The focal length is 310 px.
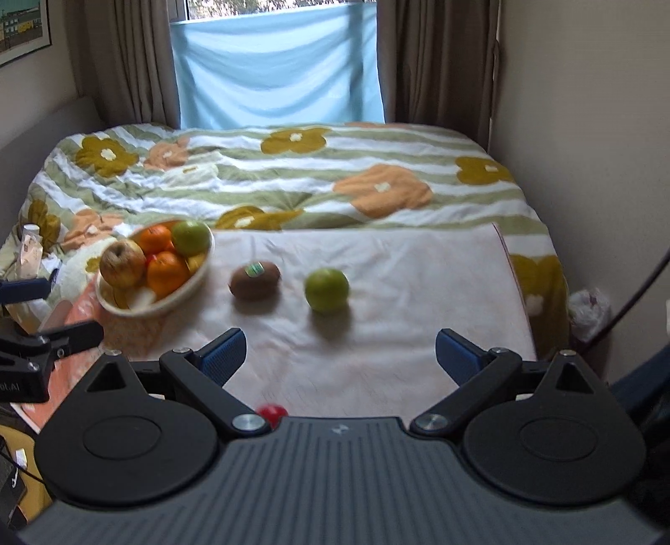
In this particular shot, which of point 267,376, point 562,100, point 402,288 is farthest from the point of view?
point 562,100

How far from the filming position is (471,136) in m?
1.37

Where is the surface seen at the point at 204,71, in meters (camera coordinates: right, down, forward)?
(-0.715, -0.997, 1.352)

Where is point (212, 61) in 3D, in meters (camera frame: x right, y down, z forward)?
(-0.662, -1.037, 1.318)

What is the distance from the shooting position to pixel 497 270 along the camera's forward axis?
1.281ft

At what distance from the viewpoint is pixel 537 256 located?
61.9 centimetres

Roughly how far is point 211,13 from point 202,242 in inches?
60.43

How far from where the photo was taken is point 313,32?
1.24 metres

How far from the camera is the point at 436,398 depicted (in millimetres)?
277

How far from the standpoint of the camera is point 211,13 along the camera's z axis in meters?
1.15

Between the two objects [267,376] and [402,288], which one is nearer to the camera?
[267,376]

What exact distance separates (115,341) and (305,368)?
26.0cm

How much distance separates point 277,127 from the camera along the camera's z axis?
4.216 feet

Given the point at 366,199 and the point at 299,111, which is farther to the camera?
the point at 299,111

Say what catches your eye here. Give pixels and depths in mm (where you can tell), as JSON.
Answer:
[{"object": "cream bowl", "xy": [197, 280], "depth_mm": 362}, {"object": "loose green apple", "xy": [326, 290], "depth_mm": 342}, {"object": "small red fruit", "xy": [272, 412]}, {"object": "sticker", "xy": [254, 268], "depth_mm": 369}]

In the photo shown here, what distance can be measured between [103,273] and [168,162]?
0.97m

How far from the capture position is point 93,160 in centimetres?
96.6

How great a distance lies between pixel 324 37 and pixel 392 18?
370 mm
